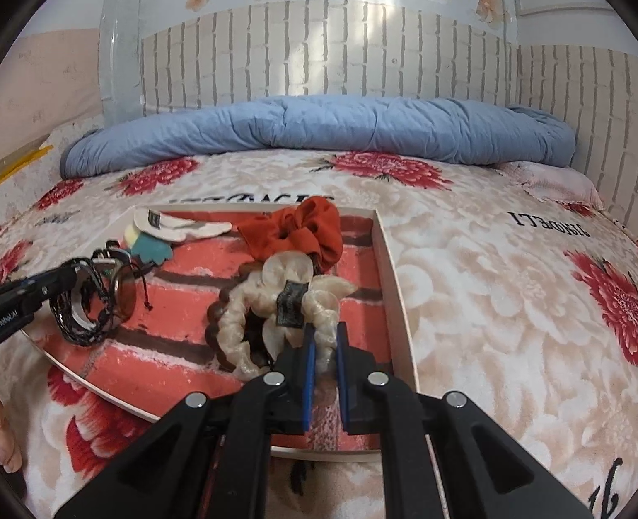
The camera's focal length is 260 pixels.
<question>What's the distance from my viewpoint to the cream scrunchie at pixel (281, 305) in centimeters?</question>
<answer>13.1</answer>
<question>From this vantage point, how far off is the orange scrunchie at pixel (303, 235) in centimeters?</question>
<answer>21.3</answer>
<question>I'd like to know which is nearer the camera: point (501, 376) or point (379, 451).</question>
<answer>point (379, 451)</answer>
